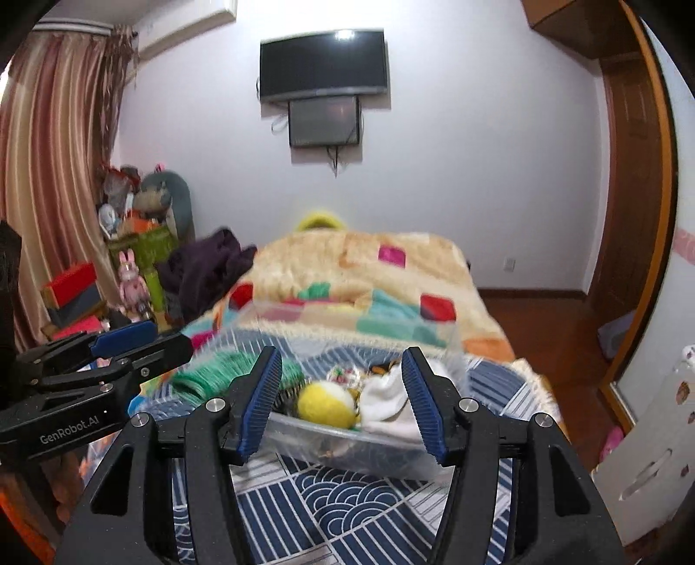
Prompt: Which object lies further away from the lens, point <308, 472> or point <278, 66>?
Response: Point <278, 66> lies farther out.

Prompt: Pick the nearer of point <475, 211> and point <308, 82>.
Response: Point <308, 82> is nearer.

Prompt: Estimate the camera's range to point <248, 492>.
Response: Point <248, 492> sits about 17.7 cm away.

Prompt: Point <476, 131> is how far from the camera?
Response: Maybe 123.9 cm.

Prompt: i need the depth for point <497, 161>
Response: It's roughly 129.9 cm from the lens.

